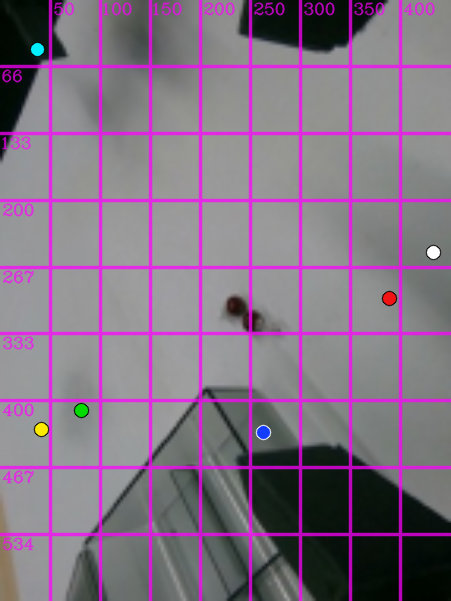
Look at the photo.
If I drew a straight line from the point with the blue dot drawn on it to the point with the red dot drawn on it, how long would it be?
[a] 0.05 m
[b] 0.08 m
b
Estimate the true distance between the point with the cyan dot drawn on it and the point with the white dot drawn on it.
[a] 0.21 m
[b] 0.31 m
b
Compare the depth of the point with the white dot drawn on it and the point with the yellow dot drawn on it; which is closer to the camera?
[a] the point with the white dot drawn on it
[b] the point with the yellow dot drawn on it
a
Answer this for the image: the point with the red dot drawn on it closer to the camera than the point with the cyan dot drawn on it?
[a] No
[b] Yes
b
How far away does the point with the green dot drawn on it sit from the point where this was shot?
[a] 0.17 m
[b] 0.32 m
b
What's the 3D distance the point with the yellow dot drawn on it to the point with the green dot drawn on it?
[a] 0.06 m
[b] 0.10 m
a
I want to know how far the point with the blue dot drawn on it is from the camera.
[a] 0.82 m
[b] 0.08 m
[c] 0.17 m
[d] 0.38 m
c
